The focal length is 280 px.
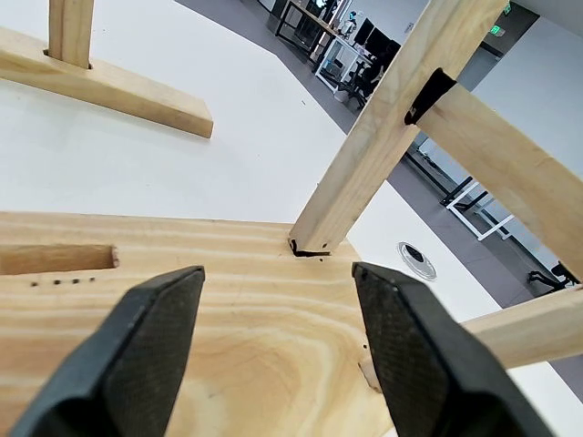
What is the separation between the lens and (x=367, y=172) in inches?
6.64

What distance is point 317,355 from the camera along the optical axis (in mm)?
149

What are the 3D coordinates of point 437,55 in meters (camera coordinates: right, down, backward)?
(0.073, -0.090, -0.133)

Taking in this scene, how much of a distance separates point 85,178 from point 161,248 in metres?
0.071

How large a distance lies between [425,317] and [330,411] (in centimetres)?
9.7

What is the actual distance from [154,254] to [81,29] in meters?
0.189

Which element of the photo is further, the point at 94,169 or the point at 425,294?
the point at 94,169

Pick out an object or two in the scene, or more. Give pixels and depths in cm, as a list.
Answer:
- standing leg [363, 155]: 15.9 cm

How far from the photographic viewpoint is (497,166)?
130 millimetres

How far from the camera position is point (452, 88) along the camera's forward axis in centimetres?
13.8

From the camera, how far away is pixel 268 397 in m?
0.123

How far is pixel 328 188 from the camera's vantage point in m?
0.175

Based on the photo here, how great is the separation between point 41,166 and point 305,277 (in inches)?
6.74

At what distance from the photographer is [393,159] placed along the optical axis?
0.172 m

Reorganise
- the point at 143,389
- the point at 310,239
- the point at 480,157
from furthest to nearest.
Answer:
the point at 310,239 → the point at 480,157 → the point at 143,389

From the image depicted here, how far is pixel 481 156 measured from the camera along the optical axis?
13.4 cm

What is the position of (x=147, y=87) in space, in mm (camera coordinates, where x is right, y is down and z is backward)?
(-121, -133, -240)

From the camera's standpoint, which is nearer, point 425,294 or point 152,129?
point 425,294
